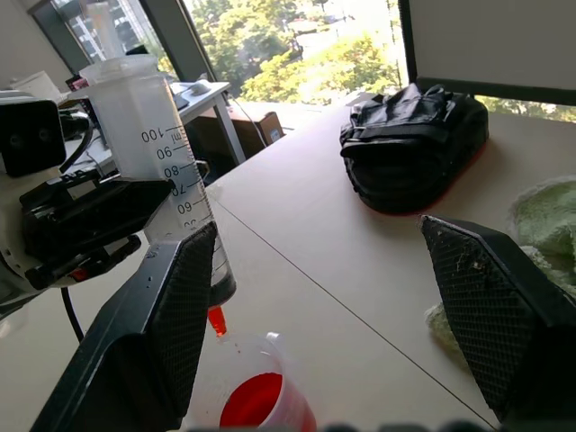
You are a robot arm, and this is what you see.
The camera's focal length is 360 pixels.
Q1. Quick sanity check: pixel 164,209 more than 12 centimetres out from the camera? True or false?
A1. True

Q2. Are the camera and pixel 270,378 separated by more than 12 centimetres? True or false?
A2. True

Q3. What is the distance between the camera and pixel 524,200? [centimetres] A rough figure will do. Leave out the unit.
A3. 38

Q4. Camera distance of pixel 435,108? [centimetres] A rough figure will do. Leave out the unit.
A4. 46

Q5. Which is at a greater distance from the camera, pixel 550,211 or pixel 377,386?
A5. pixel 550,211

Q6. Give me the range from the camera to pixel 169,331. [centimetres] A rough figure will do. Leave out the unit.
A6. 7

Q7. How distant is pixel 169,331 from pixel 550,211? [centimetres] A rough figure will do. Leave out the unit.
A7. 40

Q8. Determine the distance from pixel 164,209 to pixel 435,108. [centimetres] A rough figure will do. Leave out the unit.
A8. 40

